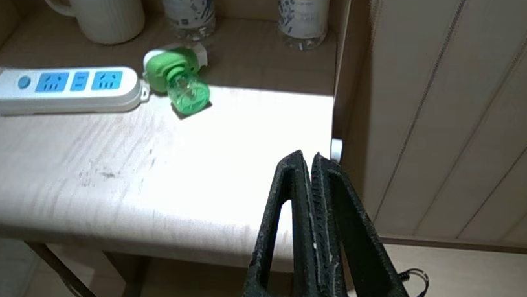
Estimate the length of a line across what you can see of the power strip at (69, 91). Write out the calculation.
Physical span ≈ 5.7 cm
Opposite edges: (69, 68), (70, 112)
Span in the image = √((70 − 69)² + (112 − 68)²) = 44 px
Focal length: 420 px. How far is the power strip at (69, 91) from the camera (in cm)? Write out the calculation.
Depth = focal length × physical span / span in the image = 420 × 5.7 / 44 = 54.4 cm
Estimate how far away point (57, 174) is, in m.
0.47
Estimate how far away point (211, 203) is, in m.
0.46
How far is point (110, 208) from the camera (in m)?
0.45
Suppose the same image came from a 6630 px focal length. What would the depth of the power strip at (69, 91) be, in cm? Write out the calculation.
Depth = focal length × physical span / span in the image = 6630 × 5.7 / 44 = 858.9 cm
